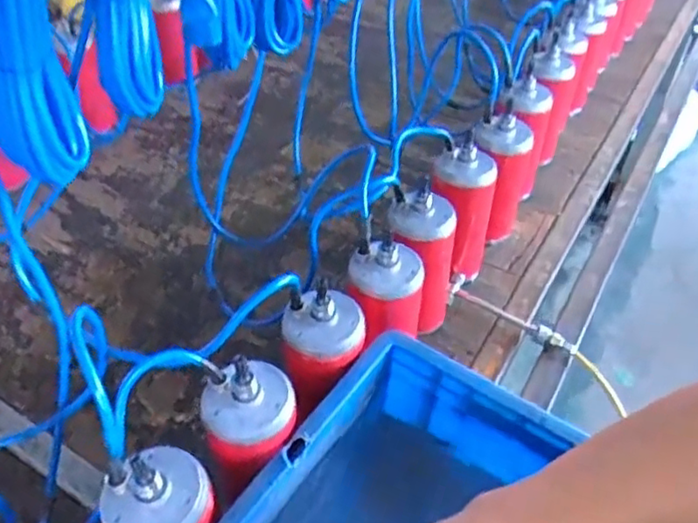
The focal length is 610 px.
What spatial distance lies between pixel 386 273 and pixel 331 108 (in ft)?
1.994

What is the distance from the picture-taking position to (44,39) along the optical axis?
41.0 centimetres

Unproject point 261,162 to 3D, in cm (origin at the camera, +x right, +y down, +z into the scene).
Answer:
(-14.3, -16.3, 101.2)

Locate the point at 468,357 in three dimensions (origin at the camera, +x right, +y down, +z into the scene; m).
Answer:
(0.144, 0.115, 0.741)

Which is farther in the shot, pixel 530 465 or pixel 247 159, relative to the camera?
pixel 247 159

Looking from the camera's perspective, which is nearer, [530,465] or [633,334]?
[530,465]

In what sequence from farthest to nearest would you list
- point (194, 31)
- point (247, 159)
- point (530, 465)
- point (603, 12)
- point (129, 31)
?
point (603, 12), point (247, 159), point (530, 465), point (129, 31), point (194, 31)

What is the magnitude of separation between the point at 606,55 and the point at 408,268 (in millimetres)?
984

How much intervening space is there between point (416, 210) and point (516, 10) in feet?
2.888

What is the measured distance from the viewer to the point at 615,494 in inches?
14.46

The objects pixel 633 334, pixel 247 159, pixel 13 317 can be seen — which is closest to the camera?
pixel 13 317

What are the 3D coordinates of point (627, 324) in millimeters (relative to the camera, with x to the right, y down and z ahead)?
(843, 189, 1861)

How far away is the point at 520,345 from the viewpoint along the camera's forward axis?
0.738 meters

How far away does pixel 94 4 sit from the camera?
0.461m

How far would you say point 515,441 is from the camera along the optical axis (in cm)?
54.7

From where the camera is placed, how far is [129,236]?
2.901 feet

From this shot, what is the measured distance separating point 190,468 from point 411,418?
0.235 metres

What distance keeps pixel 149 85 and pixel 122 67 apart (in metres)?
0.025

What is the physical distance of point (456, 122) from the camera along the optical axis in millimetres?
1088

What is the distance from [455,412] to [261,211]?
47.7 cm

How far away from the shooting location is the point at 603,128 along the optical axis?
3.718ft

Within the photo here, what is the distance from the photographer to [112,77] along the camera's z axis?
50.2 centimetres

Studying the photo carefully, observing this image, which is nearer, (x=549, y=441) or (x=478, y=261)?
(x=549, y=441)
